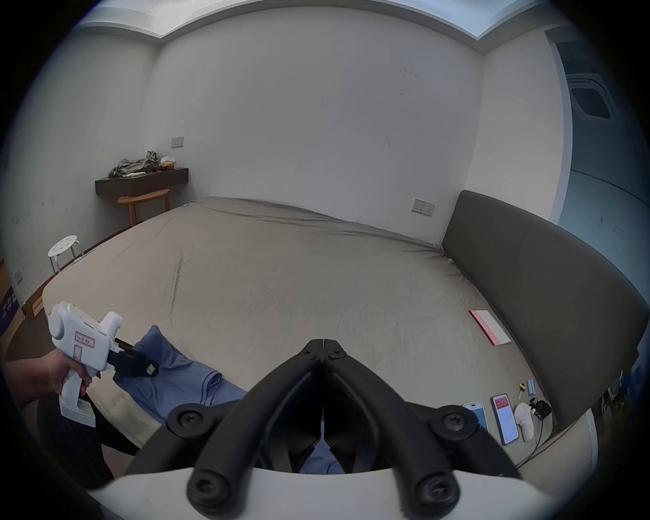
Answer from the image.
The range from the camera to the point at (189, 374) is 27.1 centimeters.
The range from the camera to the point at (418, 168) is 118.0 centimeters.
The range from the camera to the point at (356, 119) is 108.0 centimeters.
